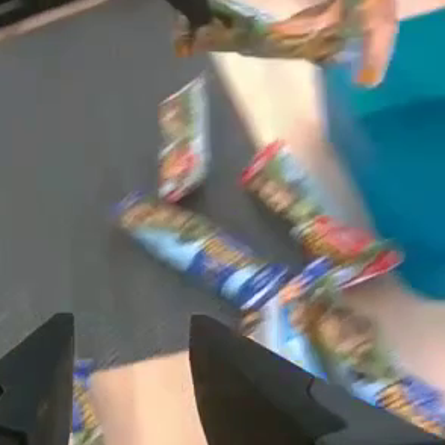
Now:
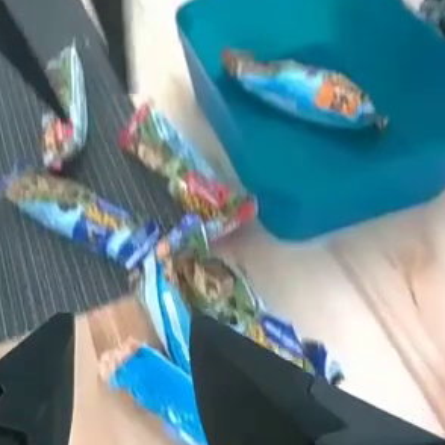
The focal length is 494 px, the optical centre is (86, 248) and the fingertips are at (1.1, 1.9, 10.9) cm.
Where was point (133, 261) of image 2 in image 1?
[254, 301]
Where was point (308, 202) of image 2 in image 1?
out of view
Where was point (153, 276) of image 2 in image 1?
[277, 320]
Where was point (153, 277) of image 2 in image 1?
[277, 321]
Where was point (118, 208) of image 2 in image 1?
[242, 244]
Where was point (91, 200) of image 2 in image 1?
[213, 234]
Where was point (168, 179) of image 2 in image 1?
[296, 221]
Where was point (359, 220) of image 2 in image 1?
out of view
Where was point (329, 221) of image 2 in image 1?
out of view
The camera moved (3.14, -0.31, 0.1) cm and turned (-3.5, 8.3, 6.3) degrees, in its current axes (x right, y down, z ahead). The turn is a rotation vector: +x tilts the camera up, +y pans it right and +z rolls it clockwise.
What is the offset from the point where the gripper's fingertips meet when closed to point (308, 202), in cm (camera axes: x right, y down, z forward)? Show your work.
Same point in image 1: out of view, so can't triangulate
Depth ≈ 25.9 cm
Right of the camera = (x − centre x) × depth ÷ focal length = (308 − 86) × 25.9 ÷ 494 = 11.6 cm
Down from the camera = (y − centre y) × depth ÷ focal length = (202 − 248) × 25.9 ÷ 494 = -2.4 cm
From the fingertips = (right, down, depth) − fingertips = (11.6, -2.4, 25.9) − (1.1, 1.9, 10.9) = (10.5, -4.3, 15.0) cm
Would closing now pinch that exact spot? no
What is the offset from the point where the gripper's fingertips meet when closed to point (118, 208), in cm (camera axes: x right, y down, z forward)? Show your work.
Same point in image 1: (242, 244)
Lens distortion: small
Without the rotation = (242, 244) rotated by (3.5, -8.3, -6.3) degrees = (164, 202)
Disparity in x = 164 − 118 = 46 px
Pixels from centre = 164 − 86 = 78 px
Depth = (focal length × move right − pixels from centre × move ahead) ÷ disparity = (494 × 3.14 − 78 × 0.1) ÷ 46 = (1551.16 − 7.8) ÷ 46 = 1543.36 ÷ 46 = 33.6 cm
Right of the camera = (x − centre x) × depth ÷ focal length = (118 − 86) × 33.6 ÷ 494 = 2.2 cm
Down from the camera = (y − centre y) × depth ÷ focal length = (208 − 248) × 33.6 ÷ 494 = -2.7 cm
From the fingertips = (right, down, depth) − fingertips = (2.2, -2.7, 33.6) − (1.1, 1.9, 10.9) = (1.1, -4.6, 22.7) cm
Would closing now pinch that exact spot? no
